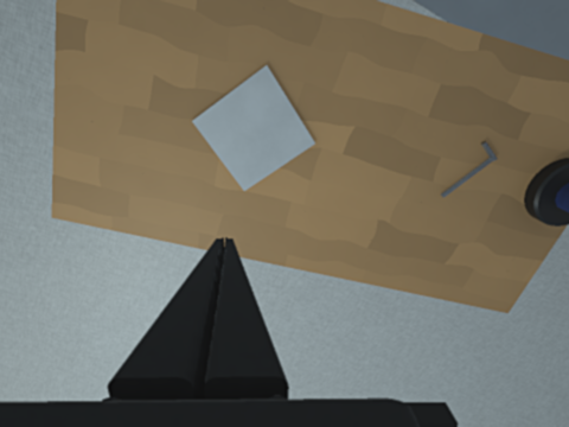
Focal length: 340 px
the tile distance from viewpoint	41 cm.
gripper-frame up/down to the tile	Up: 1 cm.
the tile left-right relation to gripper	Right.
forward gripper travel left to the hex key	28 cm.
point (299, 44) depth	38 cm.
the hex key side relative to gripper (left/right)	Right.
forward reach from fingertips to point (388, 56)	28 cm.
